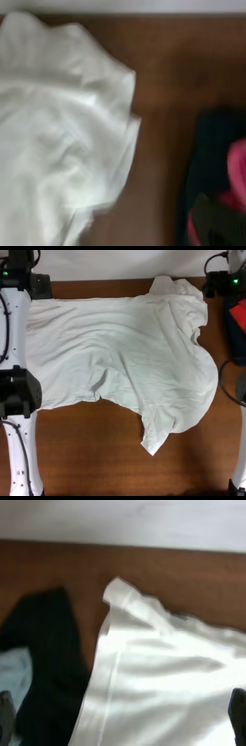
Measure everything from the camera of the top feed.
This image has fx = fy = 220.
The vertical component of the sleeve at (58, 61)'s offset from the gripper axis, in the wrist image, is 24mm up.
With respect to the gripper tips, the lateral displacement of the sleeve at (58, 61) is 42mm left.
